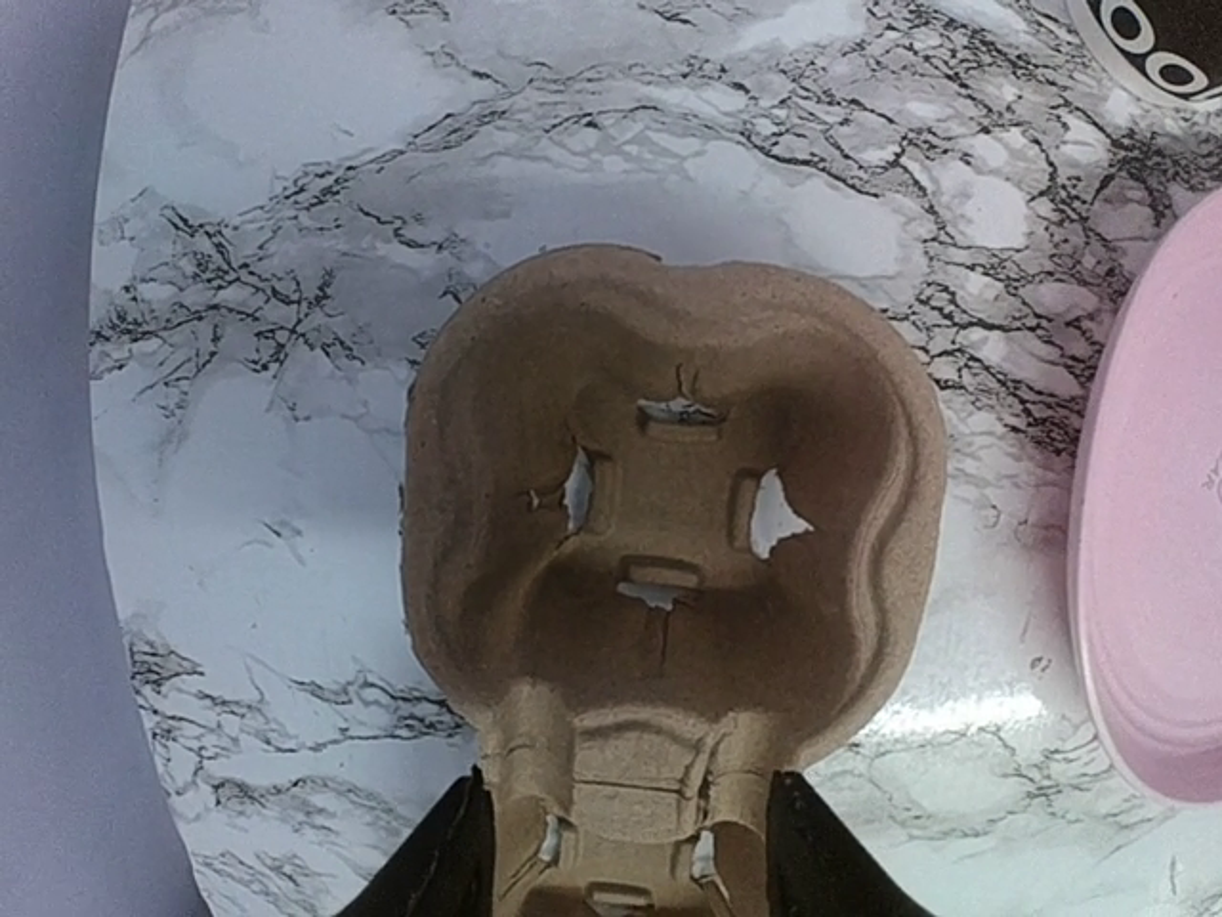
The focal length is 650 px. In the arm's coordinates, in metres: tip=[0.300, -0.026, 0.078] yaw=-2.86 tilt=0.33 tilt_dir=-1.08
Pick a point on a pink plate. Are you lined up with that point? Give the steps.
Pink plate: at (1148, 488)
Going straight down, the gripper lands at: (639, 721)
Offset right in the image ≈ 0.146 m
Offset up in the image ≈ 0.039 m
Image right, in the arm's axes = (cos(yaw), sin(yaw)) = (cos(-2.86), sin(-2.86)) = (-0.961, -0.278)
Image up, in the arm's axes = (-sin(yaw), cos(yaw)) = (0.278, -0.961)
Move = offset right · image right + offset up · image up = 0.146 · (-0.961, -0.278) + 0.039 · (0.278, -0.961) = (-0.129, -0.078) m
Goal = tip + move = (0.300, -0.026) + (-0.129, -0.078) = (0.171, -0.104) m
Distance to move = √((-0.129)² + (-0.078)²) = 0.151 m
Lined up (within 0.02 m)? 0.151 ≥ 0.02, so no
